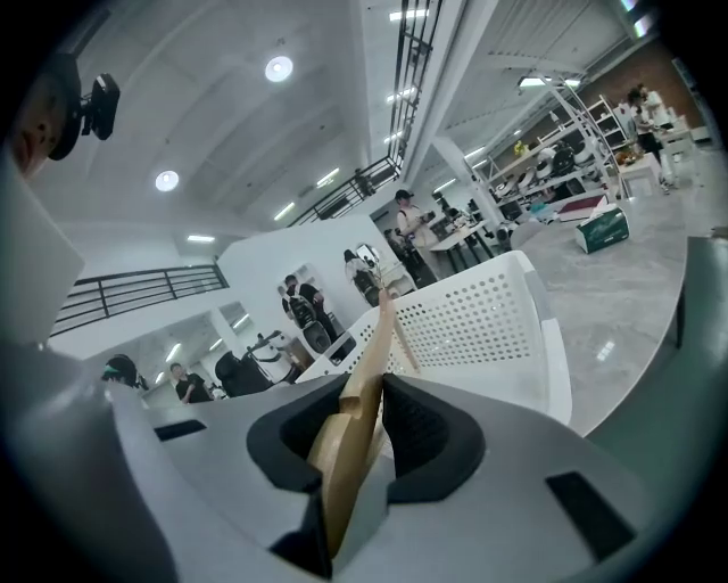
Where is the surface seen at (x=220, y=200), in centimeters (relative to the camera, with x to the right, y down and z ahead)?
(-403.8, -245.5, 360.9)

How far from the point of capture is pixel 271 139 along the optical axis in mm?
3052

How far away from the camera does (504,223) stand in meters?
2.289

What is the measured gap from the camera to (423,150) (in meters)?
2.871

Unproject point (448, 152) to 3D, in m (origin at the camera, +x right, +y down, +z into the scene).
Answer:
(1.467, -2.393, 2.336)

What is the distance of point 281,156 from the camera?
372.3 centimetres

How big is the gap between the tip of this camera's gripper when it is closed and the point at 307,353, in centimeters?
351.4

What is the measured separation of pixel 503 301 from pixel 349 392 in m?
0.267

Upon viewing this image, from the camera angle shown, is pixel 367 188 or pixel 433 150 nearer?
pixel 433 150

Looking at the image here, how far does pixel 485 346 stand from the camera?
27.3cm

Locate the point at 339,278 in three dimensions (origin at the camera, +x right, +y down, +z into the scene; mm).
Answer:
(-515, -214, 3455)

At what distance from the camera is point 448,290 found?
281mm

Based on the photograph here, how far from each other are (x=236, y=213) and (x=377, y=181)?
4.578 metres

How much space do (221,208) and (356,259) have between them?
15.103 ft

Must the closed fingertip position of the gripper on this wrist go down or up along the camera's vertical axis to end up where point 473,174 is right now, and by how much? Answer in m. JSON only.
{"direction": "up", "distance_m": 2.038}

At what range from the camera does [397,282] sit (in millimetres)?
3383

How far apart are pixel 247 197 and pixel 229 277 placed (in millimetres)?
2558

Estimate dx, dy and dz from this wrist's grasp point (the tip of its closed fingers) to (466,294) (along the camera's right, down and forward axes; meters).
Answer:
(0.178, -0.044, 0.154)

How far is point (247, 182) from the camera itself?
147.91 inches

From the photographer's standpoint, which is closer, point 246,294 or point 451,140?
point 451,140

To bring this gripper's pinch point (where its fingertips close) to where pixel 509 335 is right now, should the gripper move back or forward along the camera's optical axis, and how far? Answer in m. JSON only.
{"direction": "forward", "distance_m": 0.129}

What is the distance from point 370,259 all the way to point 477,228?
6.800ft

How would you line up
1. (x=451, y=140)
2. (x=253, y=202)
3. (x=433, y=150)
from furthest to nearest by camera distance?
(x=253, y=202), (x=433, y=150), (x=451, y=140)

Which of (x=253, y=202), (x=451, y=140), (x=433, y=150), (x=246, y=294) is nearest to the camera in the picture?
(x=451, y=140)

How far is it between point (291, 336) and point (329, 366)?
11.861ft

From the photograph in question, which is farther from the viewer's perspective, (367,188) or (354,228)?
(367,188)

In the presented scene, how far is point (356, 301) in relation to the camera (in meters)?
3.488
